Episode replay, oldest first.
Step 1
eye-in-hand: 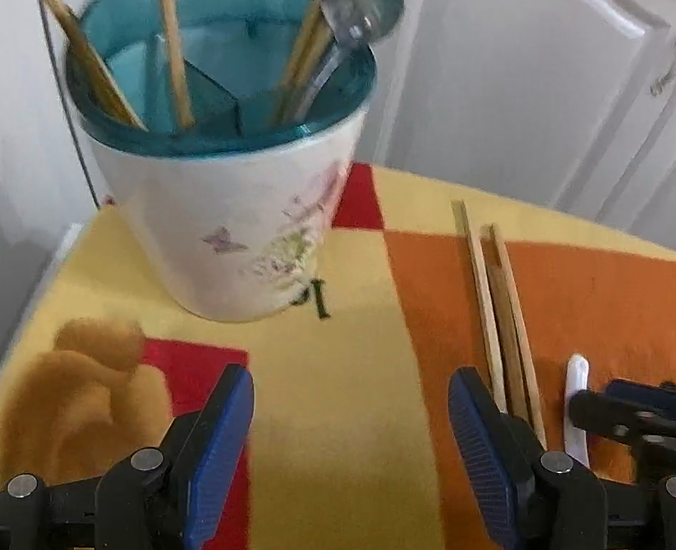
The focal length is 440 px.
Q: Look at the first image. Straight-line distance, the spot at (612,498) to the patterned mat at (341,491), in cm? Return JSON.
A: {"result_cm": 12.8}
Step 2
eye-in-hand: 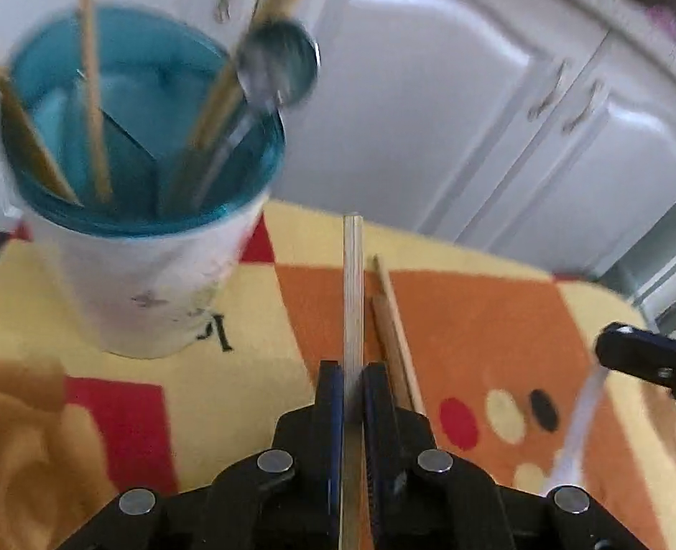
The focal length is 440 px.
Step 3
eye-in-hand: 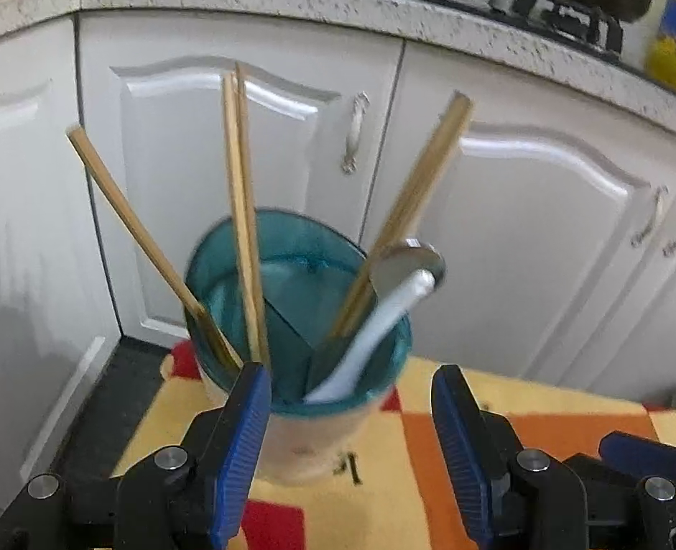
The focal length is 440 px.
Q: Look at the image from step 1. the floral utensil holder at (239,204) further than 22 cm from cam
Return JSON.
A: {"result": false}
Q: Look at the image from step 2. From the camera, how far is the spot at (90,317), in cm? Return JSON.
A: {"result_cm": 18.2}
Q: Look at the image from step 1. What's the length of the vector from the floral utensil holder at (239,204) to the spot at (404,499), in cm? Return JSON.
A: {"result_cm": 13.8}
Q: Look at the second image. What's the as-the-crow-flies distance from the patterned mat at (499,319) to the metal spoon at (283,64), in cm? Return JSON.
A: {"result_cm": 25.2}
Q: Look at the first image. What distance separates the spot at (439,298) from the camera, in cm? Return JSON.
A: {"result_cm": 24.0}
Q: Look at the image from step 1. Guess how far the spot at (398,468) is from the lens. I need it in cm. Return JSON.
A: {"result_cm": 18.1}
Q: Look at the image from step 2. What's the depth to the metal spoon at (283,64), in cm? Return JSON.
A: {"result_cm": 16.6}
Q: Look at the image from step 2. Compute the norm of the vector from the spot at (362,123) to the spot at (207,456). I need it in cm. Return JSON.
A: {"result_cm": 49.8}
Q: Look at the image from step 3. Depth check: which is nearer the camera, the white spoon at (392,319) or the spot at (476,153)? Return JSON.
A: {"result": "white spoon at (392,319)"}
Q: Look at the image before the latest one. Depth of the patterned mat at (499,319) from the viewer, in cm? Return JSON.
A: {"result_cm": 33.0}
